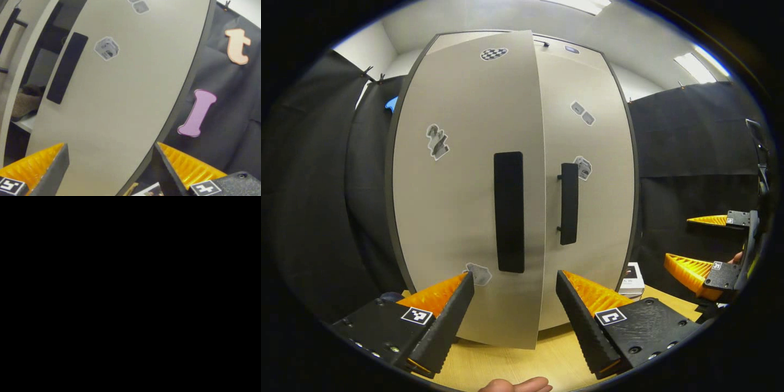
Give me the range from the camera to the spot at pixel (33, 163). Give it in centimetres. Approximately 10.1 centimeters
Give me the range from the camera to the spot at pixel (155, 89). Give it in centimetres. Approximately 31.8 centimeters
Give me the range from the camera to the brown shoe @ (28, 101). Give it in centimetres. Approximately 35.2 centimeters
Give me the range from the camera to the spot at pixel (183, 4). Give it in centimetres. Approximately 29.1 centimeters
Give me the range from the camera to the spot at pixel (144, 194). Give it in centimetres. Approximately 60.0 centimeters
